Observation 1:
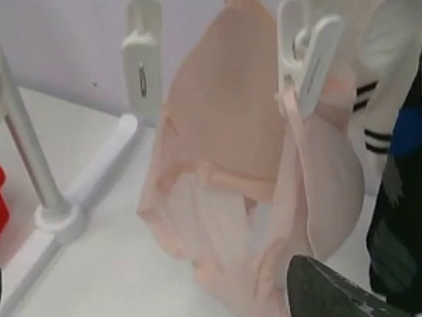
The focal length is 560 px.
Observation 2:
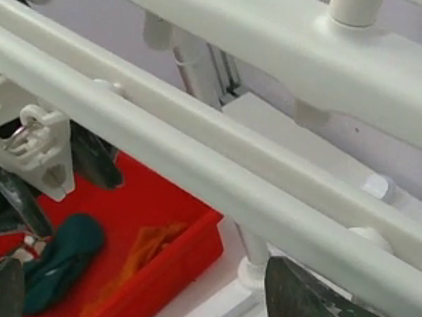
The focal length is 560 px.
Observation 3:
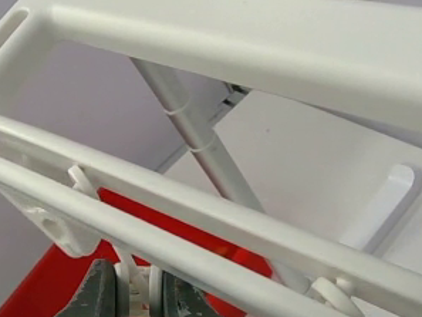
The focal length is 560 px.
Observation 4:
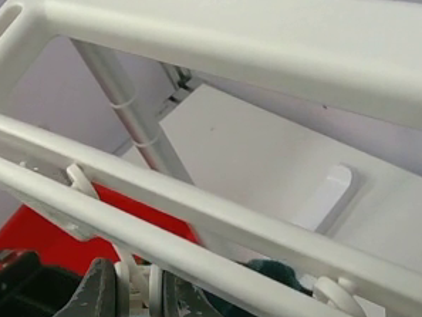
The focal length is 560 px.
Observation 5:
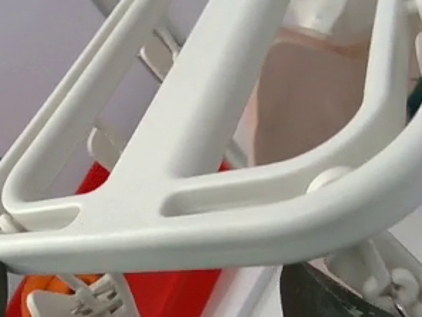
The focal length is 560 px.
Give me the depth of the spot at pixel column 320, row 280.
Around 12.4 cm.
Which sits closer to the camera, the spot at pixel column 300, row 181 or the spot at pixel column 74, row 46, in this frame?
The spot at pixel column 300, row 181.
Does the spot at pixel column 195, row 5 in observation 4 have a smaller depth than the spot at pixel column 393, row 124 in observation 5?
No.
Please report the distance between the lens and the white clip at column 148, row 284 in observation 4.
Around 13.4 cm.
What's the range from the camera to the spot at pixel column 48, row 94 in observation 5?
Around 91.7 cm.
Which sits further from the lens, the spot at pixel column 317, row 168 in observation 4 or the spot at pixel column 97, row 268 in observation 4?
The spot at pixel column 317, row 168 in observation 4.
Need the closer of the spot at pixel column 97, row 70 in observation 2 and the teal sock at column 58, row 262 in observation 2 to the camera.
The spot at pixel column 97, row 70 in observation 2.
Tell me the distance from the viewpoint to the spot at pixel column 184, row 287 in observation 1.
Around 57.8 cm.
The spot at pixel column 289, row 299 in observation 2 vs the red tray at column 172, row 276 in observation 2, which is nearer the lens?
The spot at pixel column 289, row 299 in observation 2.
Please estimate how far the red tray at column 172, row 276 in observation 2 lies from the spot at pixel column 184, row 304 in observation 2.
Around 3.6 cm.
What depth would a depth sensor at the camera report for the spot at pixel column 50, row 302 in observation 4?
Around 23.8 cm.
